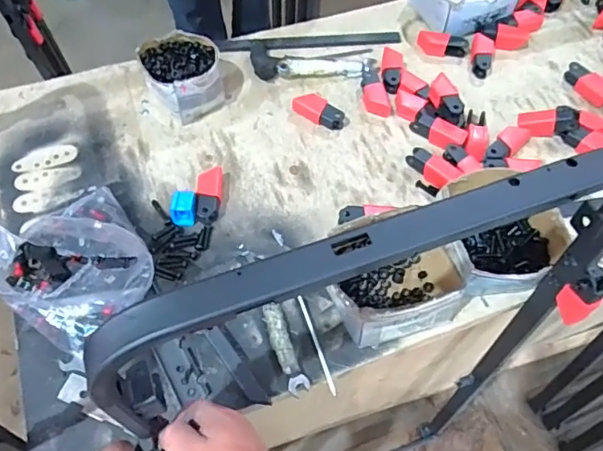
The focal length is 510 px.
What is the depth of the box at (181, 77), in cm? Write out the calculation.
Opposite edges: (169, 33), (202, 116)
True size parallel to the image plane ≈ 14.4 cm
Apparent size = √((202 − 169)² + (116 − 33)²) = 89 px
Distance from the camera = focal length × true size / apparent size = 510 × 14.4 / 89 = 82.5 cm
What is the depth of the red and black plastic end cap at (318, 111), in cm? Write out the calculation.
Opposite edges: (294, 97), (344, 125)
True size parallel to the image plane ≈ 9.4 cm
Apparent size = √((344 − 294)² + (125 − 97)²) = 57 px
Distance from the camera = focal length × true size / apparent size = 510 × 9.4 / 57 = 84.1 cm
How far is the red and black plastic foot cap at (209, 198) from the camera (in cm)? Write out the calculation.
Opposite edges: (212, 167), (211, 224)
True size parallel to the image plane ≈ 8.3 cm
Apparent size = √((212 − 211)² + (224 − 167)²) = 57 px
Distance from the camera = focal length × true size / apparent size = 510 × 8.3 / 57 = 74.3 cm
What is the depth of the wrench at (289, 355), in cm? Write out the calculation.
Opposite edges: (263, 305), (298, 397)
True size parallel to the image plane ≈ 12.4 cm
Apparent size = √((298 − 263)² + (397 − 305)²) = 98 px
Distance from the camera = focal length × true size / apparent size = 510 × 12.4 / 98 = 64.5 cm
